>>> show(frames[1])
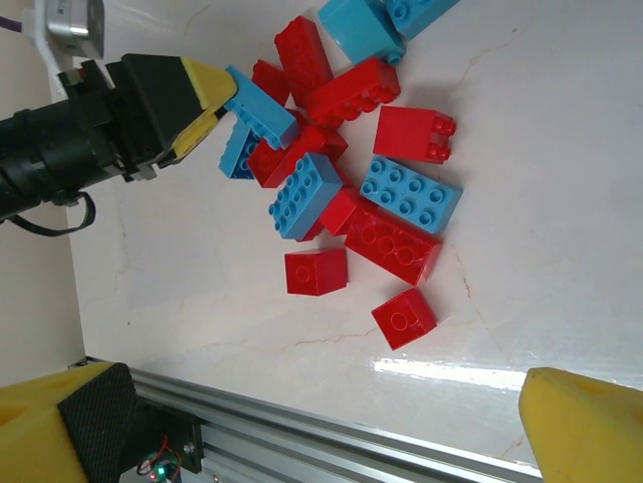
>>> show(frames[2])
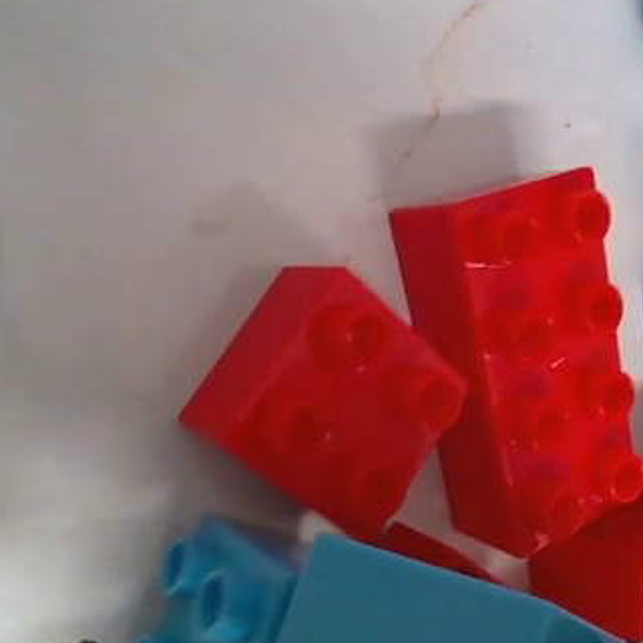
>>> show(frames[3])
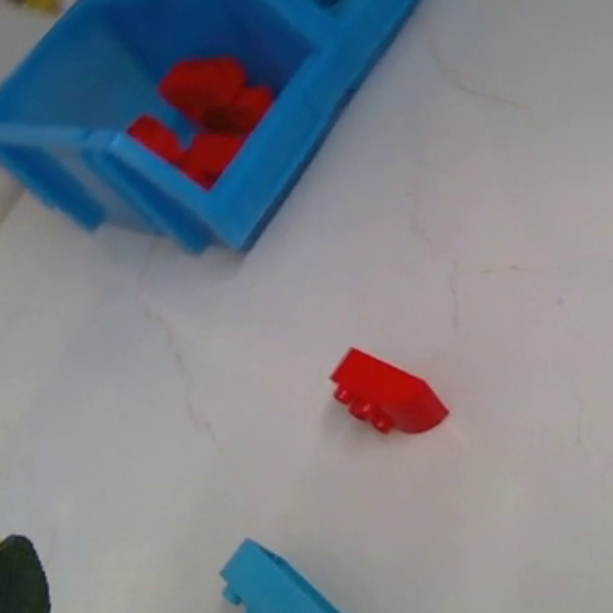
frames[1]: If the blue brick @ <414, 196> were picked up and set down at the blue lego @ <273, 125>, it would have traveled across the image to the left.
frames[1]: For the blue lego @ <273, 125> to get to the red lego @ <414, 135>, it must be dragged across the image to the right.
